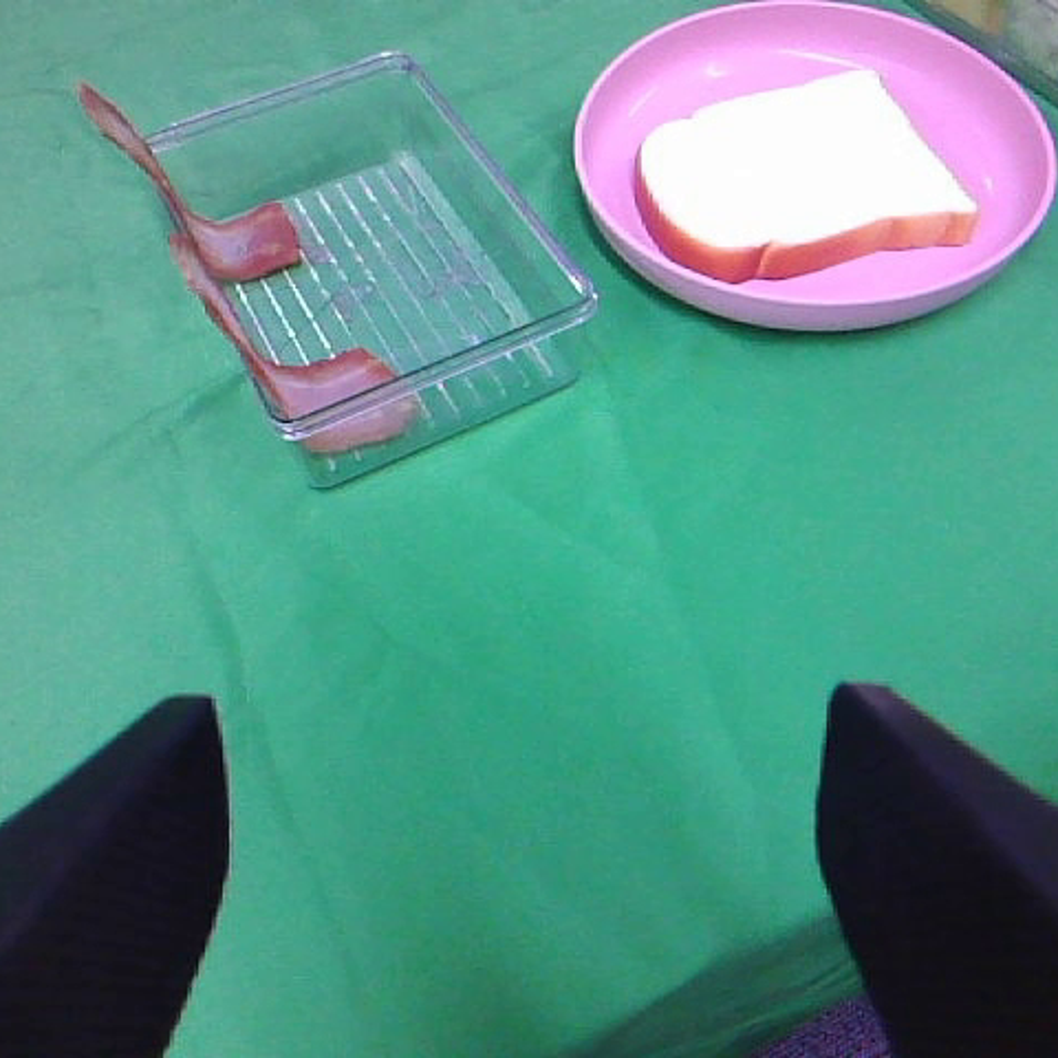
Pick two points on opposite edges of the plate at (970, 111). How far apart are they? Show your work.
Physical size ≈ 20.7 cm
Opposite edges: (576, 165), (1056, 165)
Size in pixels = 1056 − 576 = 480 px
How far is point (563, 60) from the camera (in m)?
0.585
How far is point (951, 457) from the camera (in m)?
0.426
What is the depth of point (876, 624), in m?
0.386
